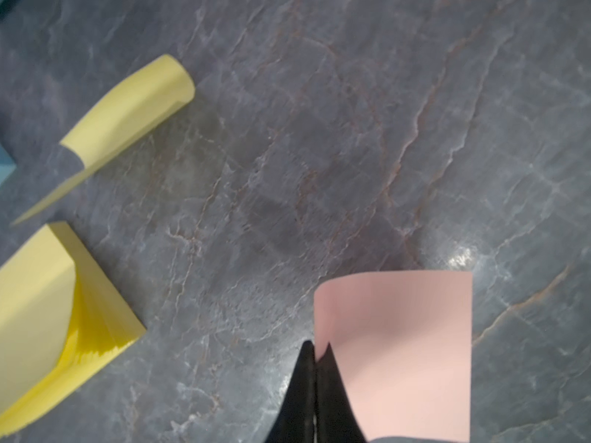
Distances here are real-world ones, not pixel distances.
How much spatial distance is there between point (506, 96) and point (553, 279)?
8.4cm

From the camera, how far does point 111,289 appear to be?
0.499 feet

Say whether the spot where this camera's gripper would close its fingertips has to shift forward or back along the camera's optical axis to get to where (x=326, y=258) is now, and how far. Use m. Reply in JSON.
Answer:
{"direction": "forward", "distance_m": 0.034}

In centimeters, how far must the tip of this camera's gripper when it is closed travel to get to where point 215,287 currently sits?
7.2

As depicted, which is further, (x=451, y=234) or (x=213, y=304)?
(x=213, y=304)

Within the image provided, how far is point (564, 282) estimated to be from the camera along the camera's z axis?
0.110 m

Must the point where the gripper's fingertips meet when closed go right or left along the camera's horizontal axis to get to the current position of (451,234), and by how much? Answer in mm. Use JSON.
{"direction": "right", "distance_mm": 69}

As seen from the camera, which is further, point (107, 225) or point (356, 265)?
point (107, 225)

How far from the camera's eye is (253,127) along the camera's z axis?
5.04 inches

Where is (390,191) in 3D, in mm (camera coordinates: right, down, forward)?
(47, -14, 120)

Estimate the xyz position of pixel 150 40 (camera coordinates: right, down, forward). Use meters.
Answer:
(-0.074, -0.087, 0.132)

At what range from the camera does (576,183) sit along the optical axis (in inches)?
4.11

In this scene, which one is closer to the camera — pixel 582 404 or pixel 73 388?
pixel 582 404

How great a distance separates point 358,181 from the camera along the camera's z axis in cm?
12.2

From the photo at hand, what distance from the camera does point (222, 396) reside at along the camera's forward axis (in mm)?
151

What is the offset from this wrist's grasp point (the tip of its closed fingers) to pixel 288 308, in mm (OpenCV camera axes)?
(-11, -4, 41)

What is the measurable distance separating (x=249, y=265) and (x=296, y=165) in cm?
5.6

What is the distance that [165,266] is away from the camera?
147mm

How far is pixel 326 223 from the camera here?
0.127 metres

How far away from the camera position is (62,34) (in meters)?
0.140

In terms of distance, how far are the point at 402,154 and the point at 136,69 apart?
144 mm

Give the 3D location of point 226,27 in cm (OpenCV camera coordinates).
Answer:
(-3.4, -9.0, 12.4)

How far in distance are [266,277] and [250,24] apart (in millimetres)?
119

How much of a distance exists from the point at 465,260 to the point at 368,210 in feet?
0.174

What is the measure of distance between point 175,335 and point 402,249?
0.136 metres
